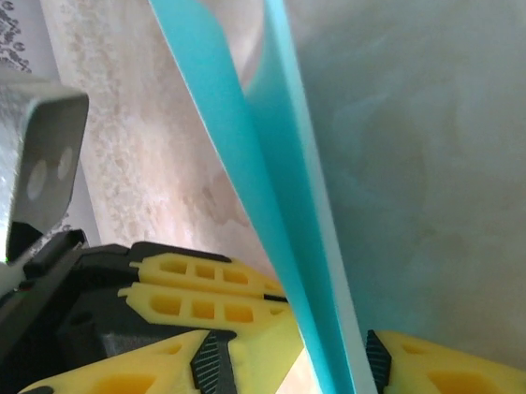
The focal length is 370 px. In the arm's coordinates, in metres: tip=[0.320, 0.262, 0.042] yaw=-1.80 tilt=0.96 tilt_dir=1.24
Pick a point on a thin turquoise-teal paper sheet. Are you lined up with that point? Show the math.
Thin turquoise-teal paper sheet: pixel (259, 130)
Spot straight below the gripper: (376, 306)
Gap right in the picture ≈ -0.061 m
Gap up in the picture ≈ 0.045 m
Picture right, in the arm's axes = (cos(yaw), sin(yaw)) = (cos(-1.80), sin(-1.80)) = (-0.227, -0.974)
Picture up, in the arm's axes = (-sin(yaw), cos(yaw)) = (0.974, -0.227)
Move = gap right × picture right + gap up × picture up = -0.061 × (-0.227, -0.974) + 0.045 × (0.974, -0.227) = (0.058, 0.049) m
Goal = tip + move = (0.320, 0.262) + (0.058, 0.049) = (0.378, 0.311) m
Distance to move = √(0.058² + 0.049²) = 0.076 m
Lined up (within 0.02 m)? 0.076 ≥ 0.02, so no
